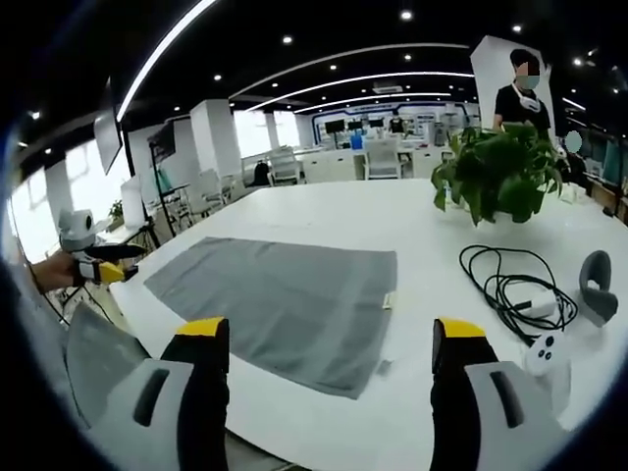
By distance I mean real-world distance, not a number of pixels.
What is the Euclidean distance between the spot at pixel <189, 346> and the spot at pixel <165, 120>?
It comes to 598 centimetres.
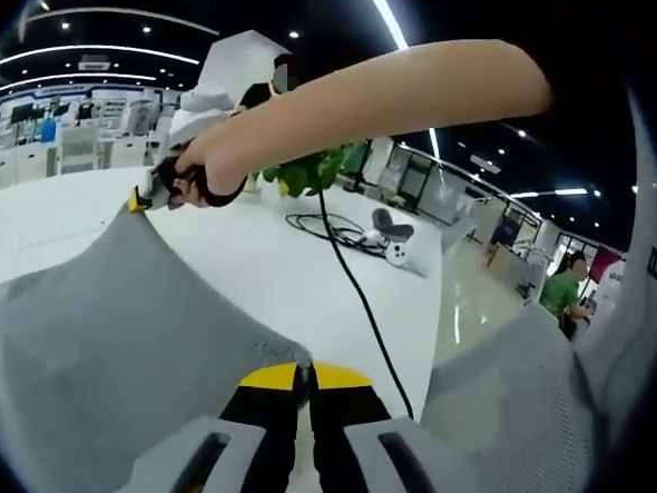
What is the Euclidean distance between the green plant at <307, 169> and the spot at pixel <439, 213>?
It comes to 549 centimetres.
